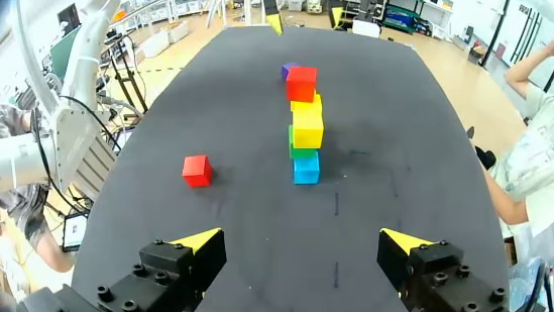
Prompt: Would shifting the red cube located at [198, 170] a little to the right in the picture bring it closer to the yellow cube located at [308, 121] there?
Options: yes | no
Response: yes

Prompt: After a 90-degree clockwise rotation of the image, is the yellow cube located at [308, 121] positioned above or below the red cube located at [198, 170]?
Options: above | below
Response: below

